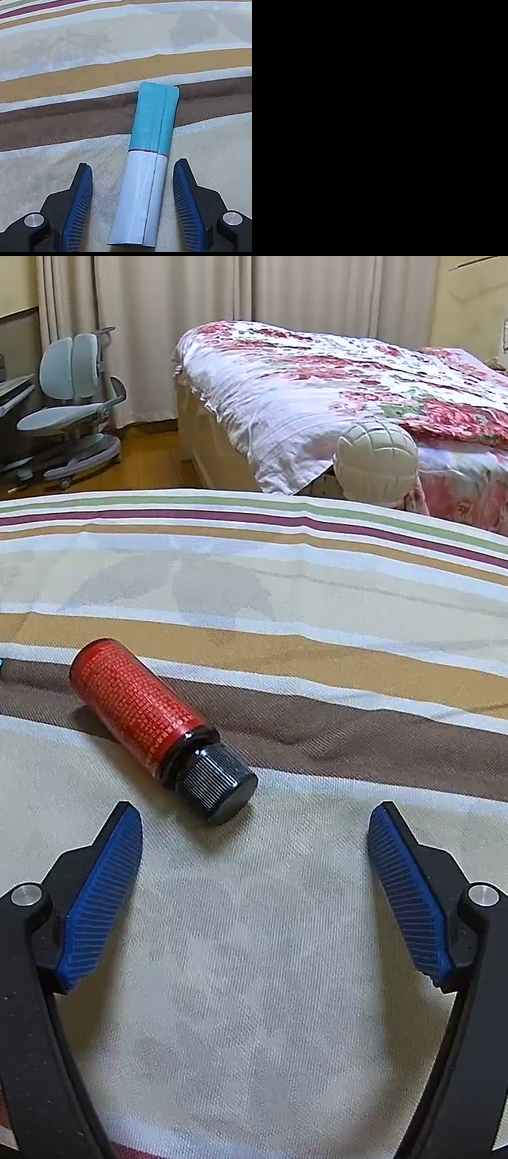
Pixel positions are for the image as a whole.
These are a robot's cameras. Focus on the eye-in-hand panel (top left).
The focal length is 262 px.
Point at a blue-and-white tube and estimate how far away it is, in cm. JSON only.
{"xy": [146, 167], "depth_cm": 11.8}
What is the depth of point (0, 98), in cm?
15.9
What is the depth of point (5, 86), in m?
0.166
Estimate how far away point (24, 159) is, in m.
0.130
